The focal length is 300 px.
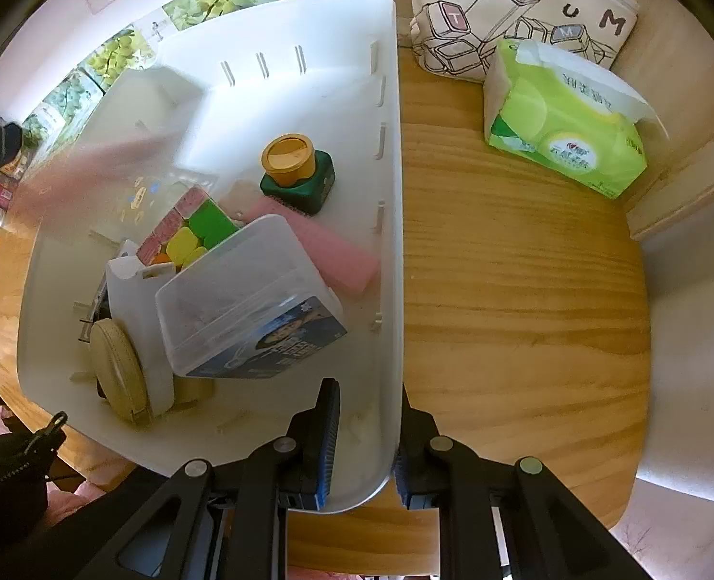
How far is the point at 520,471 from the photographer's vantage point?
0.058 m

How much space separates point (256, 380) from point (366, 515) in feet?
0.362

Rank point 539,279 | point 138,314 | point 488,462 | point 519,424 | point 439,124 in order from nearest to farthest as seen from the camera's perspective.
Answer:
point 488,462, point 138,314, point 519,424, point 539,279, point 439,124

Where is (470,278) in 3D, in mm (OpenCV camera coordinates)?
(71, -8, 177)

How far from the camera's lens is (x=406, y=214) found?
0.621 ft

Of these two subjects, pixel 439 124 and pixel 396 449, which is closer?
pixel 396 449

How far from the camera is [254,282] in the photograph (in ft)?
0.287

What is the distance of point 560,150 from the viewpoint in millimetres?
166

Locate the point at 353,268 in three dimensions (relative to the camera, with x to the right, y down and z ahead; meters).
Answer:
(-0.002, -0.011, 0.159)

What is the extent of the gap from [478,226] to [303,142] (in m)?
0.123

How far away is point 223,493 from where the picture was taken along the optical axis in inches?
2.31

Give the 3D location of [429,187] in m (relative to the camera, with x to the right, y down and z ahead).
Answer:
(0.050, -0.072, 0.193)

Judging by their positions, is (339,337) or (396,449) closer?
(396,449)

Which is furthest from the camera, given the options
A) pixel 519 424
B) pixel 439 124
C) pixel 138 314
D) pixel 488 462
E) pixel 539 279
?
pixel 439 124

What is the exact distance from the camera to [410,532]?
14.0 centimetres

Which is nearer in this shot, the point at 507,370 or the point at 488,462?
the point at 488,462

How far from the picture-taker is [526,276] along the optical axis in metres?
0.175

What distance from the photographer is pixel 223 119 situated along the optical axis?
0.222 metres

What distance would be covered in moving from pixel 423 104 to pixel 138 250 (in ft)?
0.781

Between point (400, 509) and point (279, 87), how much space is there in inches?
13.91

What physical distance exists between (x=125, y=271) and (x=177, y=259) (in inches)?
1.12

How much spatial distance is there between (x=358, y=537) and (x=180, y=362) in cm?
15.9

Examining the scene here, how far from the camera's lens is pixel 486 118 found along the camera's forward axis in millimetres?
193
